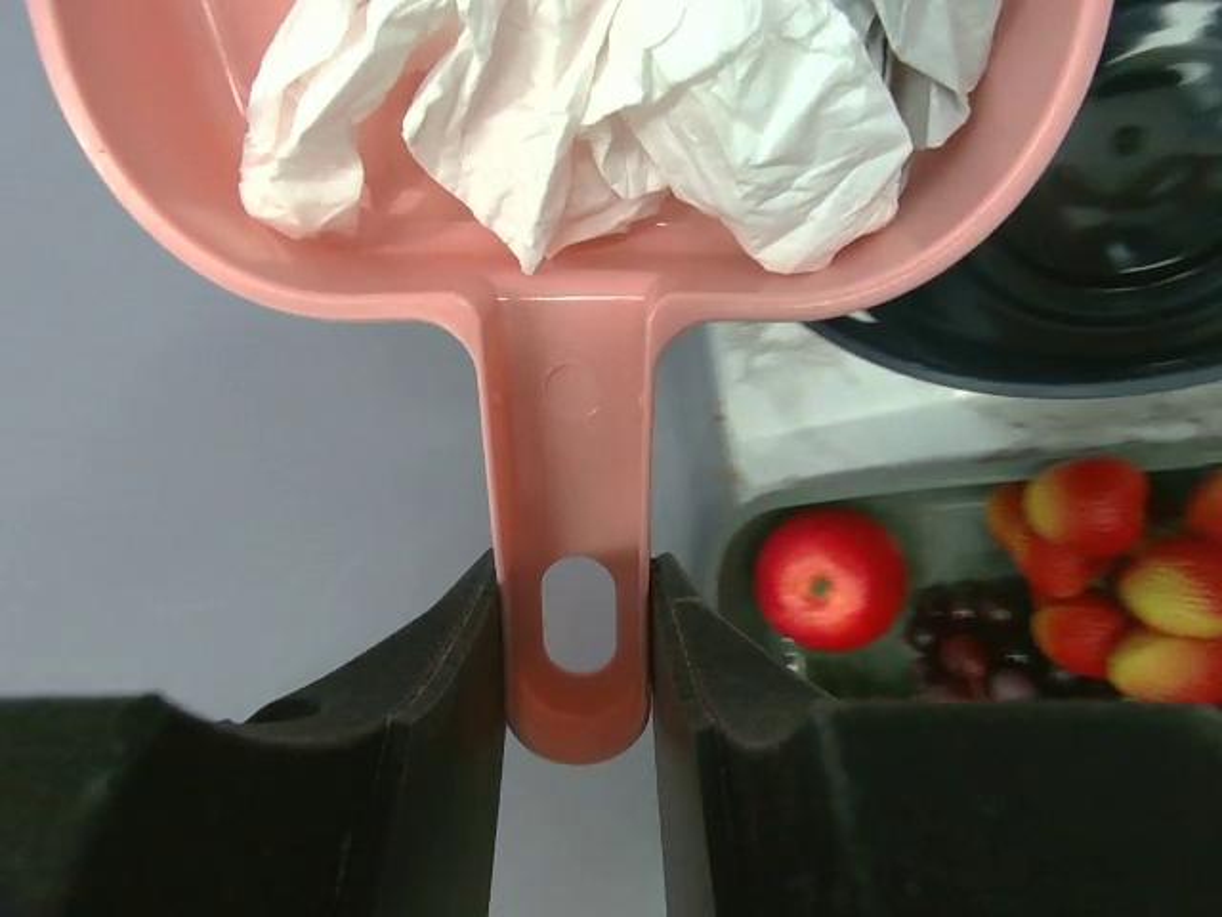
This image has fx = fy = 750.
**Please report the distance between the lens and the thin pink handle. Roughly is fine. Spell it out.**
Eleven centimetres.

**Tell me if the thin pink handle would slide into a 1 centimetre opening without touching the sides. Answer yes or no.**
No.

